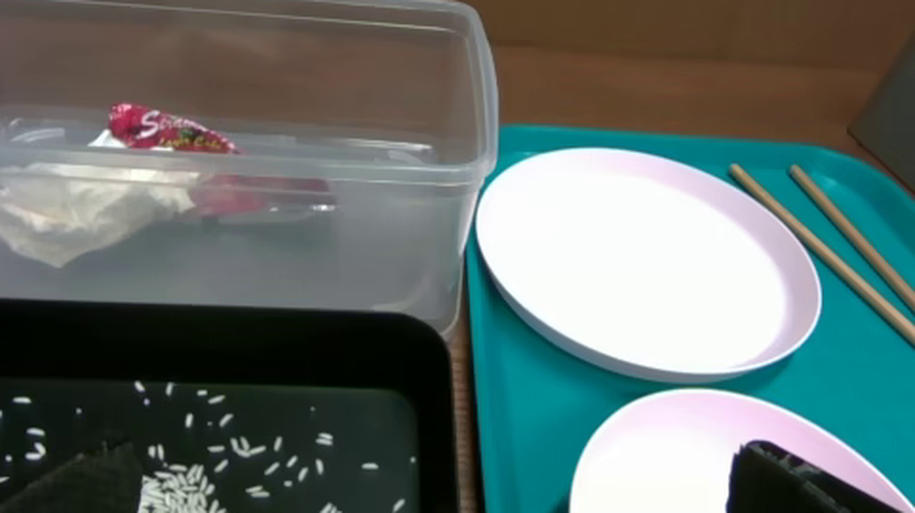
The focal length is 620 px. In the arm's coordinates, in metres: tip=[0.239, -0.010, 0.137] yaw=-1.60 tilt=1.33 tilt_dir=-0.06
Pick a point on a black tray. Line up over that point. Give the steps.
Black tray: pixel (314, 371)
Where the gripper would land: below the picture
Offset right in the picture ≈ -0.041 m
Offset up in the picture ≈ 0.120 m
Picture right, in the arm's axes = (cos(yaw), sin(yaw)) = (cos(-1.60), sin(-1.60)) = (-0.029, -1.000)
Picture up, in the arm's axes = (-sin(yaw), cos(yaw)) = (1.000, -0.029)
Move = offset right × picture right + offset up × picture up = -0.041 × (-0.029, -1.000) + 0.120 × (1.000, -0.029) = (0.121, 0.038) m
Target = tip + move = (0.239, -0.010) + (0.121, 0.038) = (0.360, 0.028) m
Distance to move = √(0.121² + 0.038²) = 0.127 m
Lined up before moving (within 0.02 m)? 0.127 ≥ 0.02, so no
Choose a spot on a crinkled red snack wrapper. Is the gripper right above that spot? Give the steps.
Crinkled red snack wrapper: pixel (145, 130)
Where the gripper would land: below the picture
Offset right in the picture ≈ -0.149 m
Offset up in the picture ≈ 0.245 m
Picture right, in the arm's axes = (cos(yaw), sin(yaw)) = (cos(-1.60), sin(-1.60)) = (-0.029, -1.000)
Picture up, in the arm's axes = (-sin(yaw), cos(yaw)) = (1.000, -0.029)
Move = offset right × picture right + offset up × picture up = -0.149 × (-0.029, -1.000) + 0.245 × (1.000, -0.029) = (0.249, 0.142) m
Target = tip + move = (0.239, -0.010) + (0.249, 0.142) = (0.488, 0.132) m
Distance to move = √(0.249² + 0.142²) = 0.287 m
Lined up (within 0.02 m)? 0.287 ≥ 0.02, so no
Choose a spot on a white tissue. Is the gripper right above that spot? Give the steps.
White tissue: pixel (61, 215)
Where the gripper would land: below the picture
Offset right in the picture ≈ -0.153 m
Offset up in the picture ≈ 0.159 m
Picture right, in the arm's axes = (cos(yaw), sin(yaw)) = (cos(-1.60), sin(-1.60)) = (-0.029, -1.000)
Picture up, in the arm's axes = (-sin(yaw), cos(yaw)) = (1.000, -0.029)
Move = offset right × picture right + offset up × picture up = -0.153 × (-0.029, -1.000) + 0.159 × (1.000, -0.029) = (0.163, 0.148) m
Target = tip + move = (0.239, -0.010) + (0.163, 0.148) = (0.402, 0.138) m
Distance to move = √(0.163² + 0.148²) = 0.220 m
Lined up (within 0.02 m)? 0.220 ≥ 0.02, so no
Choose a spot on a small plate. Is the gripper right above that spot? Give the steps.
Small plate: pixel (649, 266)
Where the gripper would land: below the picture
Offset right in the picture ≈ 0.135 m
Offset up in the picture ≈ 0.211 m
Picture right, in the arm's axes = (cos(yaw), sin(yaw)) = (cos(-1.60), sin(-1.60)) = (-0.029, -1.000)
Picture up, in the arm's axes = (-sin(yaw), cos(yaw)) = (1.000, -0.029)
Move = offset right × picture right + offset up × picture up = 0.135 × (-0.029, -1.000) + 0.211 × (1.000, -0.029) = (0.207, -0.141) m
Target = tip + move = (0.239, -0.010) + (0.207, -0.141) = (0.446, -0.151) m
Distance to move = √(0.207² + (-0.141)²) = 0.250 m
Lined up (within 0.02 m)? 0.250 ≥ 0.02, so no
